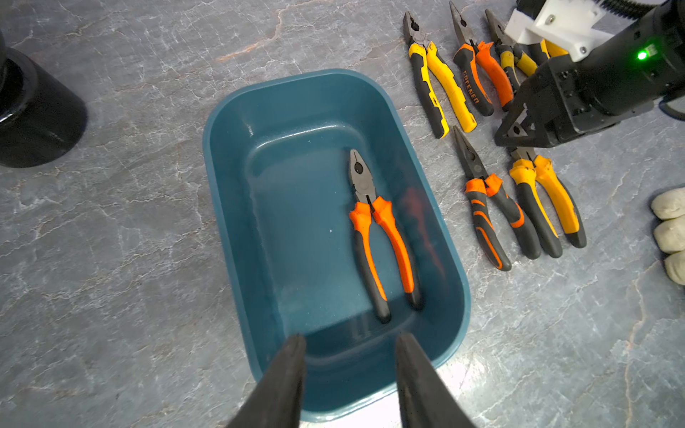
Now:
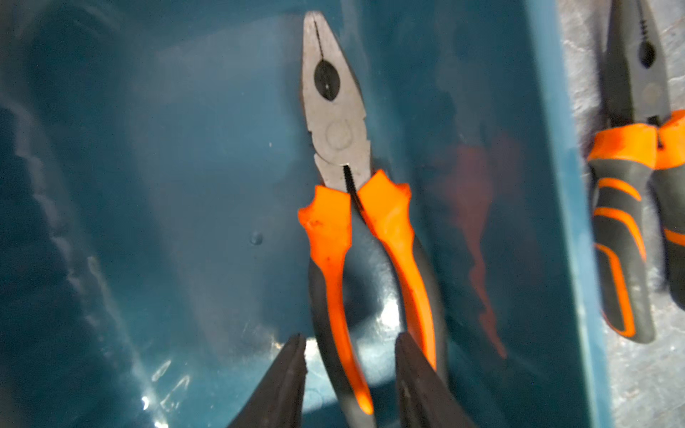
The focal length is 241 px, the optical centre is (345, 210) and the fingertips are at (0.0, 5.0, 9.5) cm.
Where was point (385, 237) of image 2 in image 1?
[383, 219]
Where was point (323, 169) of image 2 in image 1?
[358, 196]
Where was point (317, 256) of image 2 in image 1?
[358, 227]
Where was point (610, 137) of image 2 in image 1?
[468, 184]
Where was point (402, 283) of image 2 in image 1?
[392, 238]
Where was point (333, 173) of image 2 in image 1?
[362, 197]
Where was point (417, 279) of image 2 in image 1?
[398, 235]
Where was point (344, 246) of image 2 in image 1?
[368, 223]
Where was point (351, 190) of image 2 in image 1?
[369, 203]
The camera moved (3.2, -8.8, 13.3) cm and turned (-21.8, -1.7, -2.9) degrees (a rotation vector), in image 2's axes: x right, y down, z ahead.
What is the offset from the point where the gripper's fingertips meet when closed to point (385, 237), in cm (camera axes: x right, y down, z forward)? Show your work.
Same point in image 1: (383, 219)
Lens distortion: small
With the camera's turn undone = (383, 219) rotated by (21.8, 1.7, 2.9) degrees = (395, 126)
Parallax in y = 126 - 237 = -111 px
Pixels from centre = 126 - 210 = -84 px
Depth = (focal length · move down - pixels from centre · move ahead) / parallax = (241 · (-8.8) - (-84) · 13.3) / (-111) = (-2120.8 - (-1117.2)) / (-111) = -1003.6 / (-111) = 9.0 cm
Right of the camera = (x - centre x) · depth / focal length = (385 - 345) · 9.0 / 241 = 1.5 cm
Down from the camera = (y - centre y) · depth / focal length = (237 - 210) · 9.0 / 241 = 1.0 cm
Offset = (right, down, depth) - fingertips = (1.5, 1.0, 9.0) - (0.0, 5.0, 9.5) = (1.5, -4.0, -0.5) cm
Between the fingers? no
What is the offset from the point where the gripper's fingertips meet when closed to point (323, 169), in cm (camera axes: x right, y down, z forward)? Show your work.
Same point in image 1: (358, 196)
Lens distortion: small
With the camera's turn undone = (358, 196) rotated by (21.8, 1.7, 2.9) degrees = (370, 98)
Parallax in y = 98 - 169 = -71 px
Pixels from centre = 98 - 210 = -112 px
Depth = (focal length · move down - pixels from centre · move ahead) / parallax = (241 · (-8.8) - (-112) · 13.3) / (-71) = (-2120.8 - (-1489.6)) / (-71) = -631.2 / (-71) = 8.9 cm
Right of the camera = (x - centre x) · depth / focal length = (323 - 345) · 8.9 / 241 = -0.8 cm
Down from the camera = (y - centre y) · depth / focal length = (169 - 210) · 8.9 / 241 = -1.5 cm
Offset = (right, down, depth) - fingertips = (-0.8, -1.5, 8.9) - (0.0, 5.0, 9.5) = (-0.8, -6.5, -0.6) cm
Between the fingers? no
